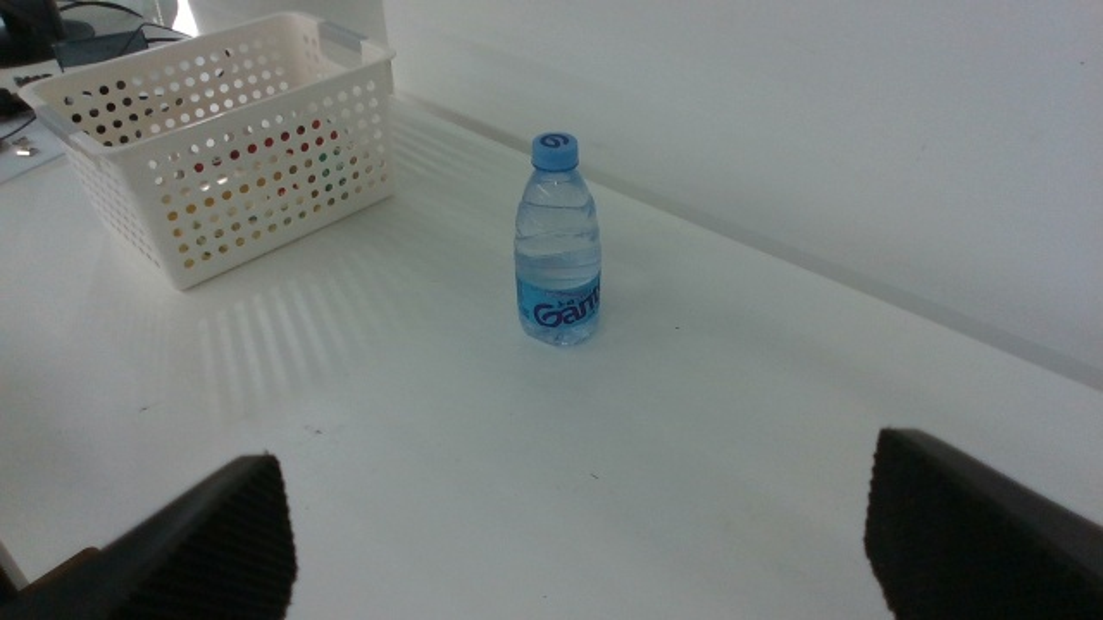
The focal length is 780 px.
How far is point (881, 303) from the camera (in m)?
0.64
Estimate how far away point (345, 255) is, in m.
0.71
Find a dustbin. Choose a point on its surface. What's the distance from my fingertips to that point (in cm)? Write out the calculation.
Where the fingertips would meet: at (588, 524), depth ≈ 11.9 cm
Dustbin: at (226, 138), depth ≈ 61.6 cm
Ahead = object depth − fingertip depth = 61.6 − 11.9 = 49.7 cm
Right of the fingertips ≈ -25.4 cm
Down from the fingertips ≈ -17.1 cm
Distance = √(ahead² + right² + down²) = √(49.7² + (-25.4)² + (-17.1)²) = 58.4 cm
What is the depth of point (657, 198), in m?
0.82
